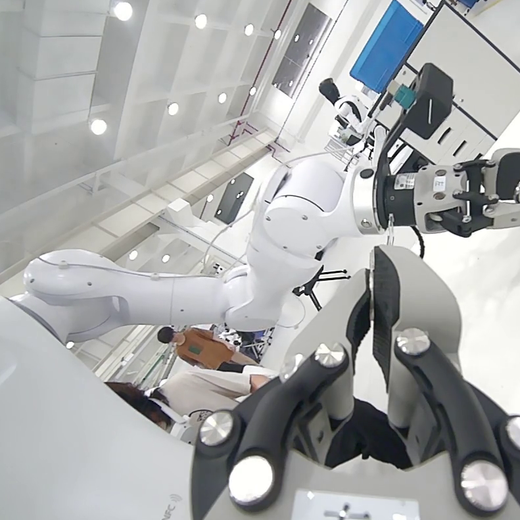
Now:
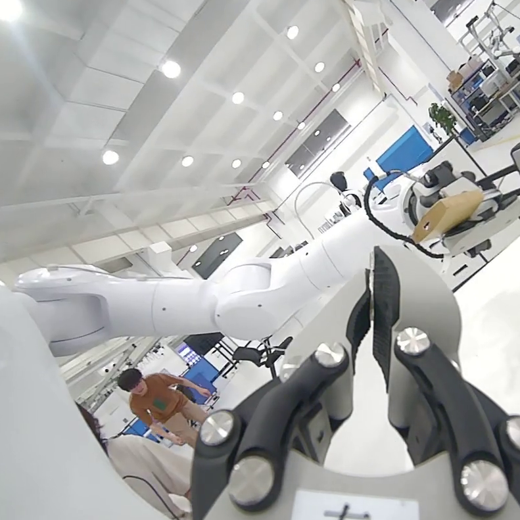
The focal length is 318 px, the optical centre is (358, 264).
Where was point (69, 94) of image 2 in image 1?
[35, 73]
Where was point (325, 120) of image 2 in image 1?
[302, 20]
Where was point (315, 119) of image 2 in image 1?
[290, 23]
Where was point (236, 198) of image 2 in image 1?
[234, 135]
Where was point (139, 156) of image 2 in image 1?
[126, 117]
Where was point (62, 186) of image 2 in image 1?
[65, 169]
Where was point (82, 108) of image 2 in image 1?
[52, 83]
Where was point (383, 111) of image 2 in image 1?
out of view
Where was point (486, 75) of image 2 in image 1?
out of view
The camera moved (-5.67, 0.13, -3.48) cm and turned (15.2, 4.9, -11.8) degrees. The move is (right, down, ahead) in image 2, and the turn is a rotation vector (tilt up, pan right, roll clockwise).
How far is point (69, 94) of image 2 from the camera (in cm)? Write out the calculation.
In image 1: (35, 73)
Lens distortion: too large to triangulate
Estimated depth ≈ 274.4 cm
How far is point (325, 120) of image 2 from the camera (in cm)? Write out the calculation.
In image 1: (302, 20)
Lens distortion: too large to triangulate
Estimated depth ≈ 581.1 cm
